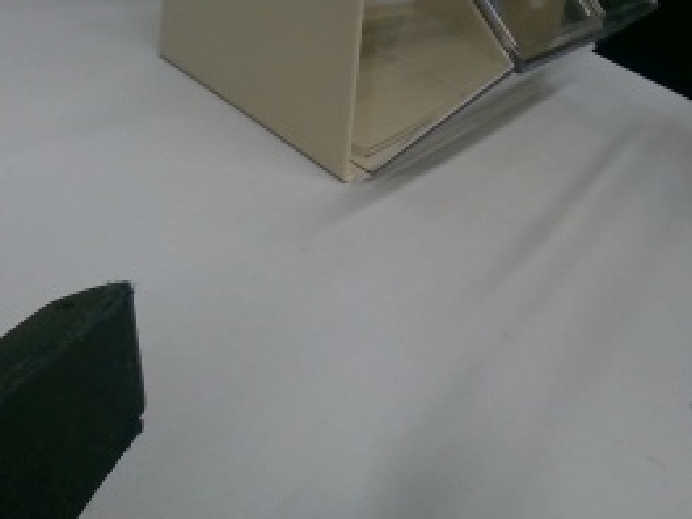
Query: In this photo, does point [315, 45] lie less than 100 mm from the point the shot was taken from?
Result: No
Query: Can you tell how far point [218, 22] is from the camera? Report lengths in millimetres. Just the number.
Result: 267
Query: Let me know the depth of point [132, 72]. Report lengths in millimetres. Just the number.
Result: 281
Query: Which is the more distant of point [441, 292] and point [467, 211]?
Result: point [467, 211]
